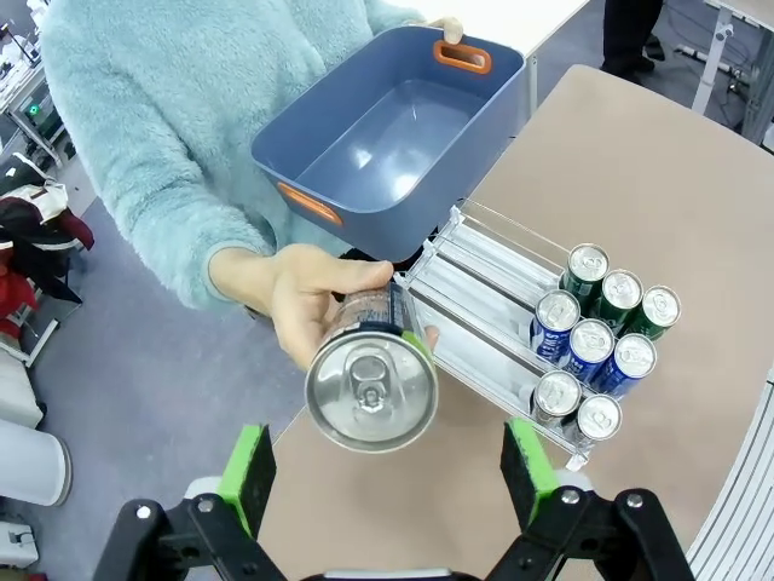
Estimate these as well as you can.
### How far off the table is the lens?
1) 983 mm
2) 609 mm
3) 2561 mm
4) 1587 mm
2

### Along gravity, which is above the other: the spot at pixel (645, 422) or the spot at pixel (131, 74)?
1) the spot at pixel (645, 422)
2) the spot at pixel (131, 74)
2

